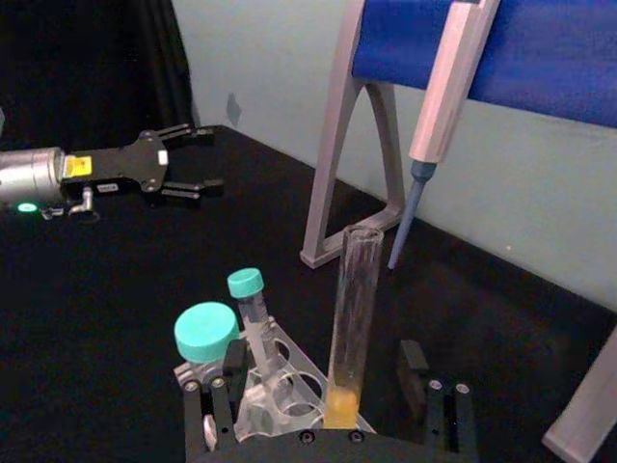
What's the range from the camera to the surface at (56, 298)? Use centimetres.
Roughly 41.0 cm

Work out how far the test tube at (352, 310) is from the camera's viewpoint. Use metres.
Roughly 0.176 m

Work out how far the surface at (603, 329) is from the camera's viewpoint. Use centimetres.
Roughly 34.1 cm

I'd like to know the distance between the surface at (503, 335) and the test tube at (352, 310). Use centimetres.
Roughly 23.7 cm

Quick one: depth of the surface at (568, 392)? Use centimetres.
Roughly 29.4 cm

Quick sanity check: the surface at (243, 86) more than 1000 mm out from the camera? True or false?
False

